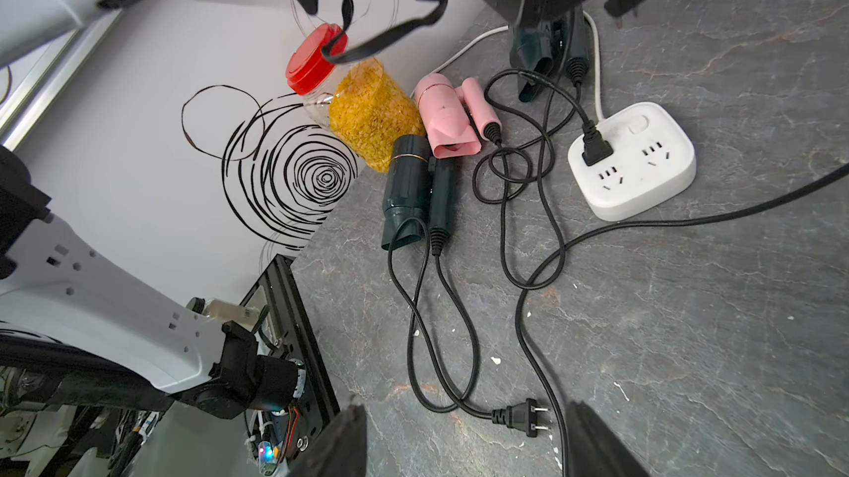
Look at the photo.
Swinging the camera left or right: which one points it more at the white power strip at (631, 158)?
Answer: right
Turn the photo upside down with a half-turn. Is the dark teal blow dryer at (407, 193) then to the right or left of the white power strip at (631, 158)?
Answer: right
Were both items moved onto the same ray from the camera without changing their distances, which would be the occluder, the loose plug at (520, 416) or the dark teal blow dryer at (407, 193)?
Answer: the loose plug
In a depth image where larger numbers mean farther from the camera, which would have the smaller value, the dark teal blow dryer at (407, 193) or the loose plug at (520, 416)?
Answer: the loose plug
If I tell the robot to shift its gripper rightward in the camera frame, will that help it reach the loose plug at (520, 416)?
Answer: yes
